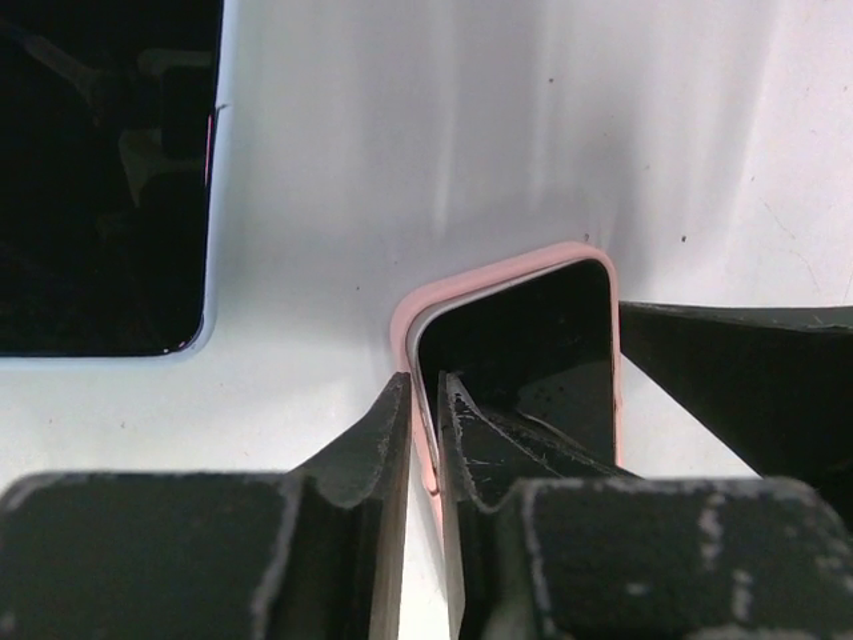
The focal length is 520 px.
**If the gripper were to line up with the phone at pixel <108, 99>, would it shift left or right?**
Left

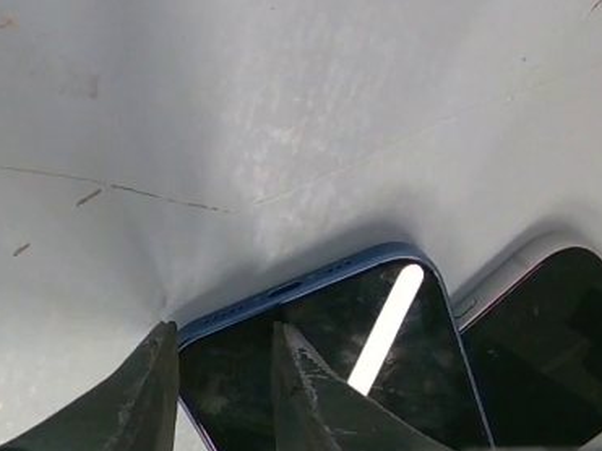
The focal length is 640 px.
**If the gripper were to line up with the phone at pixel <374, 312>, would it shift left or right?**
Right

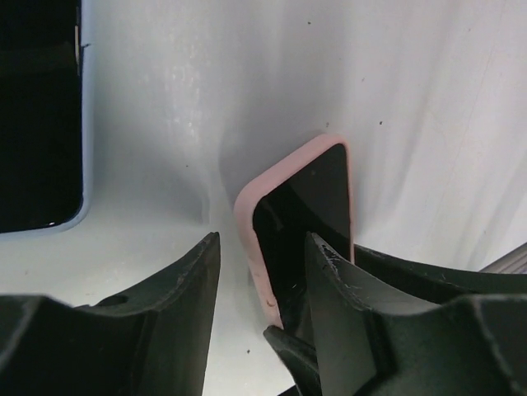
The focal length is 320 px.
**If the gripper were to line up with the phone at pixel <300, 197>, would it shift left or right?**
Right

